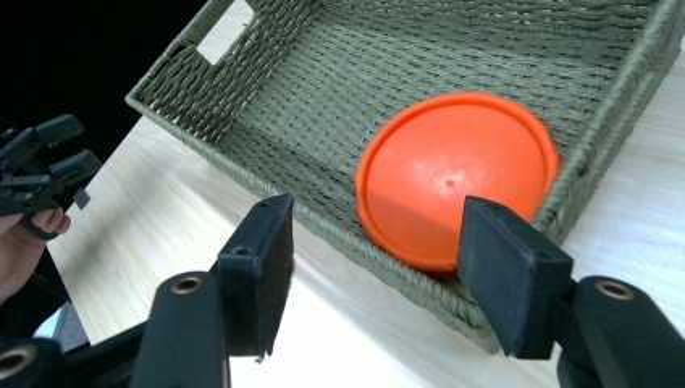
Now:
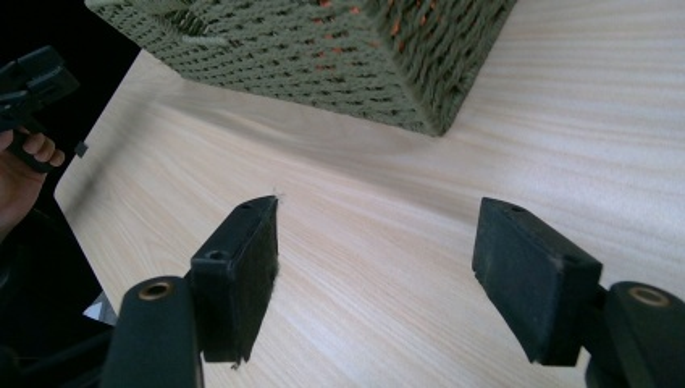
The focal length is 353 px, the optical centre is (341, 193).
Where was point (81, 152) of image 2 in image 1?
[82, 203]
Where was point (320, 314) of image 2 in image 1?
out of view
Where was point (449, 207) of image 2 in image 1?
out of view
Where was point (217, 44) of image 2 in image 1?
hidden
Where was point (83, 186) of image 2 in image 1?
[84, 246]
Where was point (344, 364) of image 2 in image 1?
out of view
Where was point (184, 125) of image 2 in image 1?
[209, 219]
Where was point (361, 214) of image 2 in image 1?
out of view
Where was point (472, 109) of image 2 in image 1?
hidden
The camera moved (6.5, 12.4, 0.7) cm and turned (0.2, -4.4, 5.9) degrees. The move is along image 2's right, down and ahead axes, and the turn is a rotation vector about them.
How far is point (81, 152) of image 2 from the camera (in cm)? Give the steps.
Same point in image 1: (82, 203)
Lens distortion: small
Corrected for the turn = (82, 203) rotated by (-0.2, 4.4, -5.9) degrees = (124, 228)
Shift in y = 228 - 152 = 76 px
Pixels from centre = 228 - 193 = 35 px
Depth = (focal length × move down - pixels from centre × move ahead) / shift = (353 × 12.4 - 35 × 0.7) / 76 = (4377.2 - 24.5) / 76 = 4352.7 / 76 = 57.3 cm
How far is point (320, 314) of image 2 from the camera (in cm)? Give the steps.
Same point in image 1: out of view, so can't triangulate
Depth by eye ≈ 21.0 cm
